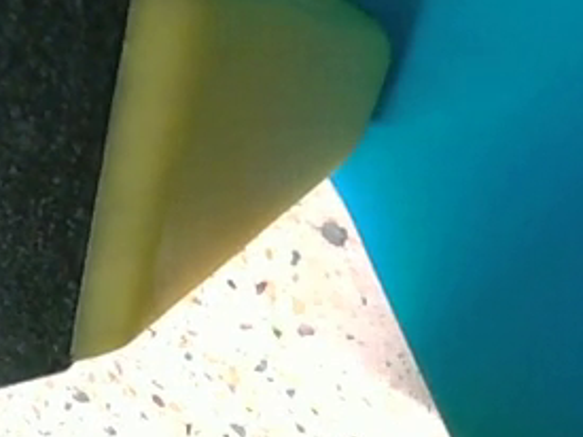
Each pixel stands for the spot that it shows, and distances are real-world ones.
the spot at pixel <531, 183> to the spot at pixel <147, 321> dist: 41 mm.
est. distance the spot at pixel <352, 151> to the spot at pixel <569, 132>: 24 mm.
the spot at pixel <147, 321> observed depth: 70 mm.
